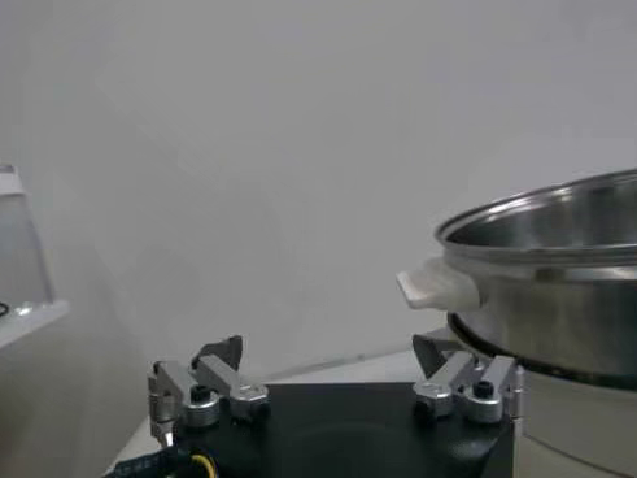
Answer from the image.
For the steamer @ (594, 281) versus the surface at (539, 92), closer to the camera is the steamer @ (594, 281).
